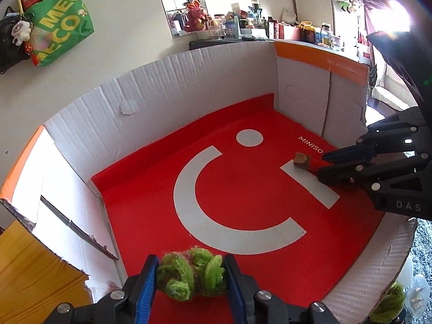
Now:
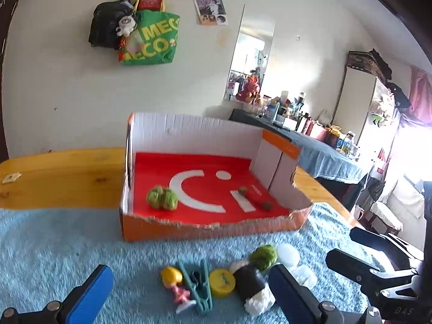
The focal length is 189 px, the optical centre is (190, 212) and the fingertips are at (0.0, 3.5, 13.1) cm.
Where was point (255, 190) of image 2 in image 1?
[310, 147]
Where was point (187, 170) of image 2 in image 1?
[190, 159]
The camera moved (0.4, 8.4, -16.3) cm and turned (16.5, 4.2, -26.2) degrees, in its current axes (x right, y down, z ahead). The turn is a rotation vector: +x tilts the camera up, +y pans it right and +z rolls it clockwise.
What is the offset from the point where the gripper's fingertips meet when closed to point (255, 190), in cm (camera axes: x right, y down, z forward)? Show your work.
In image 1: (310, 147)
Lens distortion: significant, but it mostly cancels in the depth
With the camera's turn undone = (310, 147) rotated by (-16.5, -4.2, 26.2) degrees = (293, 256)
Disparity in y = 256 - 190 = 66 px
Pixels from centre = 256 - 212 = 44 px
Depth = (focal length * move down - pixels from centre * move ahead) / disparity = (189 * 8.4 - 44 * (-16.3)) / 66 = (1587.6 - (-717.2)) / 66 = 2304.8 / 66 = 34.9 cm
Right of the camera ~ 12.5 cm
Down from the camera ~ -4.3 cm
Offset = (right, down, depth) - fingertips = (12.5, -4.3, 34.9) - (0.0, 3.5, 13.1) = (12.5, -7.8, 21.8) cm
Between the fingers? no
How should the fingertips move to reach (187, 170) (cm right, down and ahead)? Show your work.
In image 1: (190, 159)
Lens distortion: small
With the camera's turn undone = (190, 159) rotated by (-16.5, -4.2, 26.2) degrees = (187, 215)
Disparity in y = 215 - 170 = 45 px
Pixels from centre = 215 - 212 = 3 px
Depth = (focal length * move down - pixels from centre * move ahead) / disparity = (189 * 8.4 - 3 * (-16.3)) / 45 = (1587.6 - (-48.9)) / 45 = 1636.5 / 45 = 36.4 cm
Right of the camera = (x - centre x) * depth / focal length = (187 - 190) * 36.4 / 189 = -0.6 cm
Down from the camera = (y - centre y) * depth / focal length = (170 - 212) * 36.4 / 189 = -8.1 cm
Offset = (right, down, depth) - fingertips = (-0.6, -8.1, 36.4) - (0.0, 3.5, 13.1) = (-0.6, -11.6, 23.3) cm
Between the fingers? no
